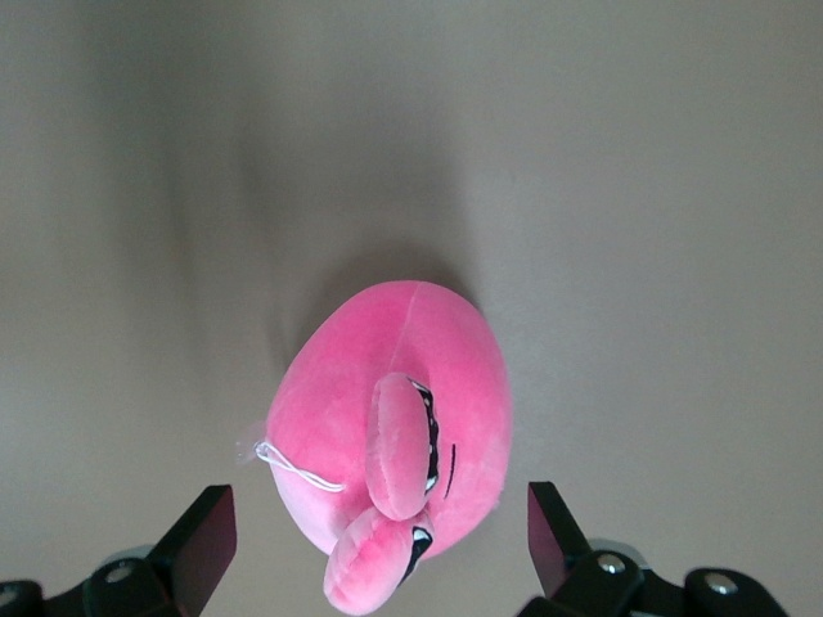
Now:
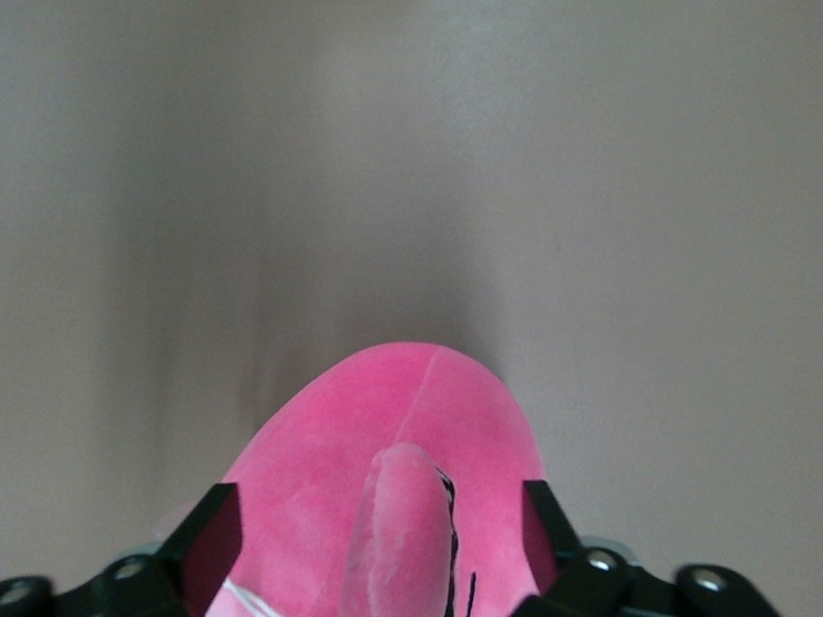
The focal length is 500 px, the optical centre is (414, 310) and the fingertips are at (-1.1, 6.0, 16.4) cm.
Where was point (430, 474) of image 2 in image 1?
[412, 394]
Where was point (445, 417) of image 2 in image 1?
[425, 345]
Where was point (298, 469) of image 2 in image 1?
[326, 391]
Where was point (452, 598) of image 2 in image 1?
[435, 461]
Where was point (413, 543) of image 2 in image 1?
[403, 435]
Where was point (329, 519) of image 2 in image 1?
[352, 422]
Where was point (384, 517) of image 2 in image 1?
[385, 423]
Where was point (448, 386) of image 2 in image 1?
[426, 321]
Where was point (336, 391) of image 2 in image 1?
[343, 331]
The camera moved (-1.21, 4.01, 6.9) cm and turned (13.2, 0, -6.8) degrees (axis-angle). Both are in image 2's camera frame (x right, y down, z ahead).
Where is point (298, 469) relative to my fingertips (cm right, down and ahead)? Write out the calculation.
Match in image 1: (326, 391)
Lens distortion: small
Corrected for the turn = (326, 391) rotated by (-13.2, 0, 6.8) degrees = (304, 504)
Disparity in y = 504 − 469 = 35 px
Pixels from centre = 504 − 310 = 194 px
Depth = (focal length × move down − pixels from centre × move ahead) ÷ disparity = (500 × 4.01 − 194 × 6.9) ÷ 35 = (2005 − 1338.6) ÷ 35 = 666.4 ÷ 35 = 19.0 cm
Right of the camera = (x − centre x) × depth ÷ focal length = (298 − 414) × 19.0 ÷ 500 = -4.4 cm
Down from the camera = (y − centre y) × depth ÷ focal length = (469 − 310) × 19.0 ÷ 500 = 6.0 cm
Offset = (right, down, depth) − fingertips = (-4.4, 6.0, 19.0) − (-1.1, 6.0, 16.4) = (-3.3, 0.0, 2.6) cm
Is that point where the fingertips would close? no
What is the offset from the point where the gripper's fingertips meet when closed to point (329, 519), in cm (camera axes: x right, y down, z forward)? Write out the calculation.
Match in image 1: (352, 422)
Lens distortion: small, but there's too little parallax to triangulate reliably
Depth by eye ≈ 18.0 cm
Right of the camera = (x − centre x) × depth ÷ focal length = (329 − 414) × 18.0 ÷ 500 = -3.1 cm
Down from the camera = (y − centre y) × depth ÷ focal length = (519 − 310) × 18.0 ÷ 500 = 7.5 cm
Offset = (right, down, depth) − fingertips = (-3.1, 7.5, 18.0) − (-1.1, 6.0, 16.4) = (-2.0, 1.5, 1.6) cm
Is that point where the fingertips would close? maybe
